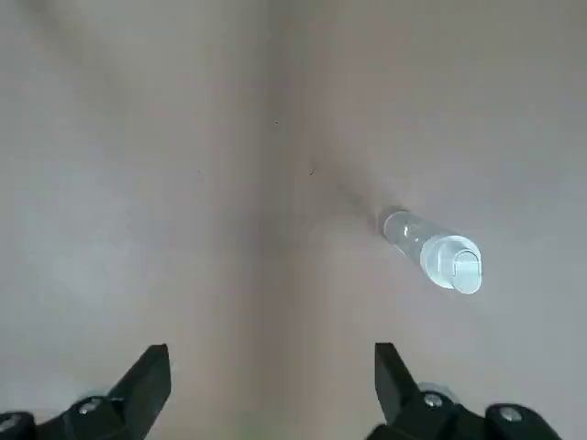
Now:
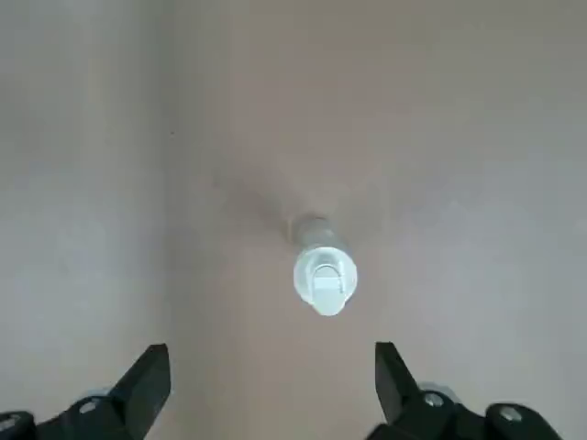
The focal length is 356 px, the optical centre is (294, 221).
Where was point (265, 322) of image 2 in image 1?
[345, 303]
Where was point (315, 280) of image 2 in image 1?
[456, 263]
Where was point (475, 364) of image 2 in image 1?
[532, 350]
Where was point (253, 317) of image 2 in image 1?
[334, 298]
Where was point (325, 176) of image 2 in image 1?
[412, 172]
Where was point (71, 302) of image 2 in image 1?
[163, 276]
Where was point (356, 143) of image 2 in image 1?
[443, 143]
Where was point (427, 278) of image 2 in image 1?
[496, 270]
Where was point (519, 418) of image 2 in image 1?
on the gripper
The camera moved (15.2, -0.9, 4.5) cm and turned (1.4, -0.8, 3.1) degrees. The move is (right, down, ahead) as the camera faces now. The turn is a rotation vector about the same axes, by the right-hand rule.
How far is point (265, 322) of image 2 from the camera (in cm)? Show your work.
Same point in image 1: (345, 303)
Lens distortion: small
Corrected for the turn = (345, 303) rotated by (-1.4, 0.8, -3.1) degrees = (355, 309)
Shift in x = 355 - 265 = 90 px
Pixels from centre = 355 - 294 = 61 px
Depth = (focal length * move right - pixels from centre * move ahead) / shift = (356 * 15.2 - 61 * 4.5) / 90 = (5411.2 - 274.5) / 90 = 5136.7 / 90 = 57.1 cm
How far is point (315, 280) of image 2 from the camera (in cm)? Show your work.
Same point in image 1: (456, 263)
Lens distortion: small
Corrected for the turn = (456, 263) rotated by (-1.4, 0.8, -3.1) degrees = (465, 263)
Shift in x = 465 - 315 = 150 px
Pixels from centre = 465 - 294 = 171 px
Depth = (focal length * move right - pixels from centre * move ahead) / shift = (356 * 15.2 - 171 * 4.5) / 150 = (5411.2 - 769.5) / 150 = 4641.7 / 150 = 30.9 cm
